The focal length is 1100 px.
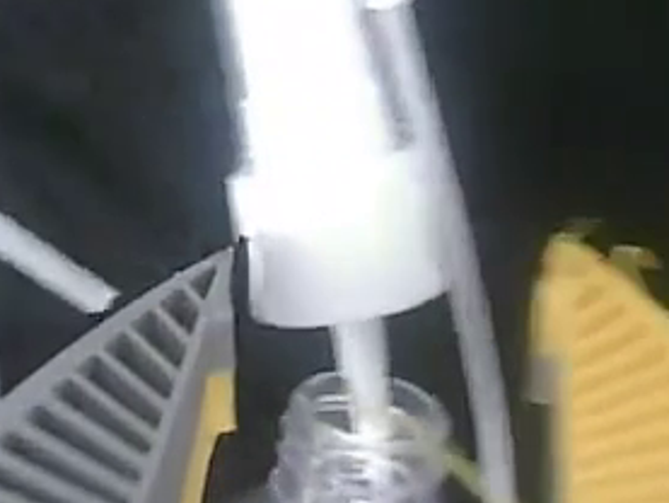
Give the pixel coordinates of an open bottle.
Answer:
(348, 463)

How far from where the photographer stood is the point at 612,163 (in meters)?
0.144

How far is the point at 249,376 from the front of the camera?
0.148 metres

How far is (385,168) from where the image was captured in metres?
0.124

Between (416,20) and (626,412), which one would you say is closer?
(626,412)

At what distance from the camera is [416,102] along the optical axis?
0.139 meters

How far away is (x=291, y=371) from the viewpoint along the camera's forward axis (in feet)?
0.483

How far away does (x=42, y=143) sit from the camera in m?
0.146

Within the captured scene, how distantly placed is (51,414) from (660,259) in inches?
3.31

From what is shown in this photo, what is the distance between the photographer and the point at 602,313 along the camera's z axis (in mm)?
119

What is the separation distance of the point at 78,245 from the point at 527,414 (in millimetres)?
66

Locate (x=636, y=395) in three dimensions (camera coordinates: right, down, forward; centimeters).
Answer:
(2.9, 1.4, 10.8)

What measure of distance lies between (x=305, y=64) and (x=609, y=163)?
4.7 centimetres

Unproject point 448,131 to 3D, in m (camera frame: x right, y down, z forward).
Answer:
(0.015, -0.016, 0.144)

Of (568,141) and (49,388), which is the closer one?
(49,388)

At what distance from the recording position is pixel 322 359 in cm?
14.8

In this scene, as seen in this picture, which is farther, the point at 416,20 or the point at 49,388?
the point at 416,20

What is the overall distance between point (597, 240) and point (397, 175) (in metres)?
0.037
